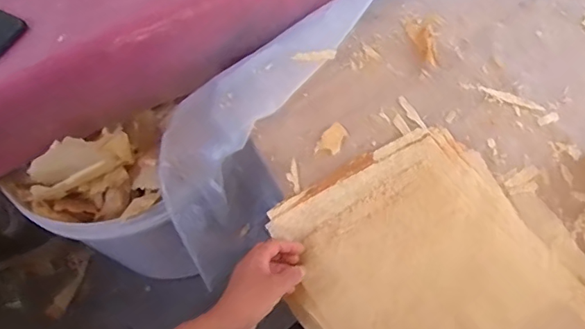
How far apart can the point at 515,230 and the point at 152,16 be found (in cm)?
58.4

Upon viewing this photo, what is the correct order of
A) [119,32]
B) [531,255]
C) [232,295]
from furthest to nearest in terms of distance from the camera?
[119,32] → [531,255] → [232,295]

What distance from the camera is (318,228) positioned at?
2.177 ft

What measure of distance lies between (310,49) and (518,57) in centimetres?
32.6

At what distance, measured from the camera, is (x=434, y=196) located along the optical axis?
658 mm

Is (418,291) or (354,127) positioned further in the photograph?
(354,127)

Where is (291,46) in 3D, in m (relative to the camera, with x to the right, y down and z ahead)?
(-0.001, -0.186, 0.792)

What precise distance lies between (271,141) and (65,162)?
0.355 meters

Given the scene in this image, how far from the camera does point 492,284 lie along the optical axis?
587mm

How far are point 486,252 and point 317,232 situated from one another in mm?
215

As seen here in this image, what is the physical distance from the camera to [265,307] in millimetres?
551

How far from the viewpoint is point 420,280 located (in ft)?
1.988

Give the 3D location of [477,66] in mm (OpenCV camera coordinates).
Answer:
(288, -153, 767)

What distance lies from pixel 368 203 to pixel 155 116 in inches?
19.66

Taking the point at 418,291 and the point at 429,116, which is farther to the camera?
the point at 429,116

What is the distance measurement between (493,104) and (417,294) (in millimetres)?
318

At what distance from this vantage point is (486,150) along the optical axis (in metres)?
0.698

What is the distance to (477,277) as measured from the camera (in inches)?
23.37

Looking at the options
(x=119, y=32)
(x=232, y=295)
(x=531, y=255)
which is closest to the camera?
(x=232, y=295)

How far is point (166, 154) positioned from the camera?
29.84 inches

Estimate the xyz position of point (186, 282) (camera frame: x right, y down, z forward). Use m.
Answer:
(-0.243, 0.273, 1.151)

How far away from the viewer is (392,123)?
73.9 cm

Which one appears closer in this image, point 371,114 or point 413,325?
point 413,325
